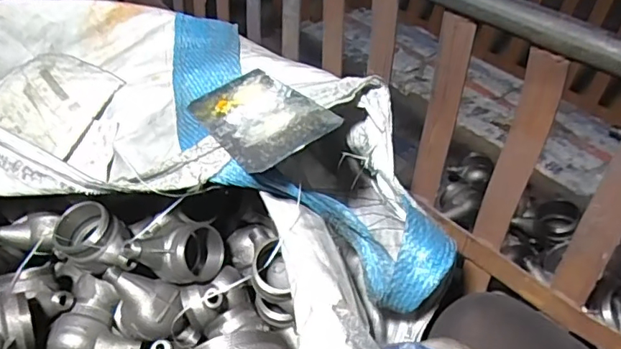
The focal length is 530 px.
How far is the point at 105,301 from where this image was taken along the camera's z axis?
75.9 cm

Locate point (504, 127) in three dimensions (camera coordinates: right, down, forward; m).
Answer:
(0.524, -0.127, 1.436)

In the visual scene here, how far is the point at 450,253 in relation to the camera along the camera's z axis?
56.0 centimetres

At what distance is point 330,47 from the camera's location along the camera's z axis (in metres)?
0.706

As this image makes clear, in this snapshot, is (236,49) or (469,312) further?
(236,49)

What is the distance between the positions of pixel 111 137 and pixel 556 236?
0.778 metres

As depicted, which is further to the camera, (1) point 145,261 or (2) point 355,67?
(2) point 355,67

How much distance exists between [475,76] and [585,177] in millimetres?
460

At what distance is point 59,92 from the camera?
741mm

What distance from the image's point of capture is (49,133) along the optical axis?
718mm

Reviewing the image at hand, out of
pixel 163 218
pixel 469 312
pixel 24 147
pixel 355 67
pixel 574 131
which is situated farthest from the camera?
pixel 355 67

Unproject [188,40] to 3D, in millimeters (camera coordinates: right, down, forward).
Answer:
(-177, -195, 773)

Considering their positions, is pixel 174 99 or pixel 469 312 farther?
pixel 174 99

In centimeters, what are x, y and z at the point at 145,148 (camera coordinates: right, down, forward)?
(-21.1, -3.4, 68.1)

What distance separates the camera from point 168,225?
0.752m

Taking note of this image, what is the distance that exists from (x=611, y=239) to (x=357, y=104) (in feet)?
0.980

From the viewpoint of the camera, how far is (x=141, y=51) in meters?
0.760

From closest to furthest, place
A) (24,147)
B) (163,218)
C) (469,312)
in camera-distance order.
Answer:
1. (469,312)
2. (24,147)
3. (163,218)

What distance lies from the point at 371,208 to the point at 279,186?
0.213 m

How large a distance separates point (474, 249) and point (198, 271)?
1.259 ft

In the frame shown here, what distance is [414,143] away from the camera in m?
1.369

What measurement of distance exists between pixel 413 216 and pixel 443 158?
11.9 centimetres

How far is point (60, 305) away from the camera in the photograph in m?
0.711
